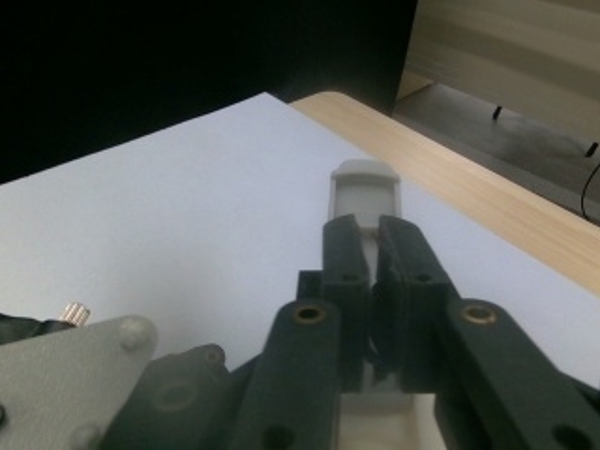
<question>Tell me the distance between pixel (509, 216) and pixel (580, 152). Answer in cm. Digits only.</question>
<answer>153.9</answer>
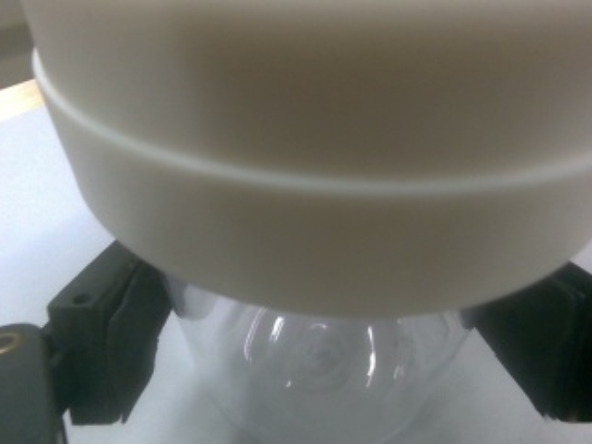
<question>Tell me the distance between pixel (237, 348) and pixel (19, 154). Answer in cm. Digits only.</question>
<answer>18.1</answer>
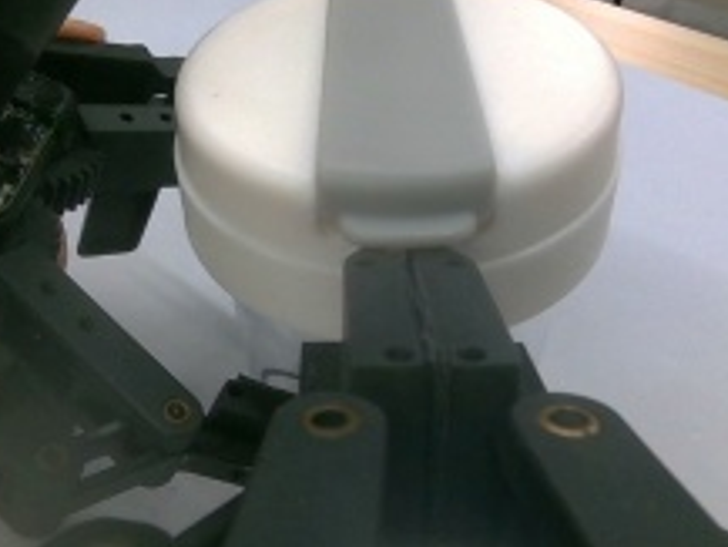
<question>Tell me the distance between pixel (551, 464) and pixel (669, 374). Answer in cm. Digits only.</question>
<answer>17.6</answer>
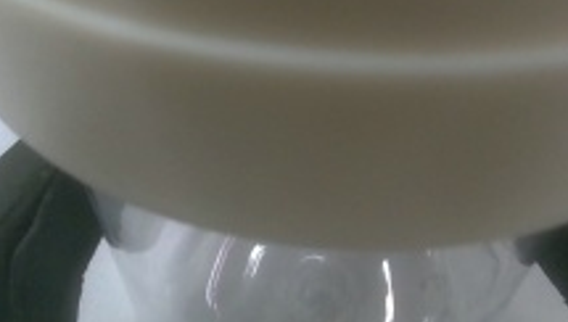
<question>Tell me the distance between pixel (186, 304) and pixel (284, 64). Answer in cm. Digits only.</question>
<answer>8.1</answer>
